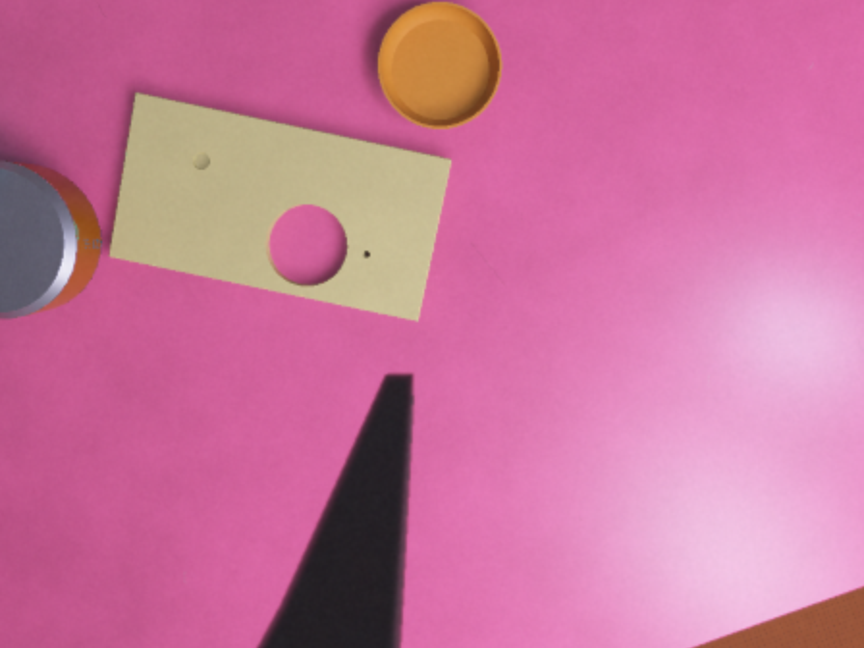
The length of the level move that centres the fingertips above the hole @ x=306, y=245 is 4.5 in.
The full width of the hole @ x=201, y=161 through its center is 0.4 in.
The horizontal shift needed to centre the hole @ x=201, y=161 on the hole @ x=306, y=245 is 2.9 in.
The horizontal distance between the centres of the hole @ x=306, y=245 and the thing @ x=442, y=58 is 4.9 in.
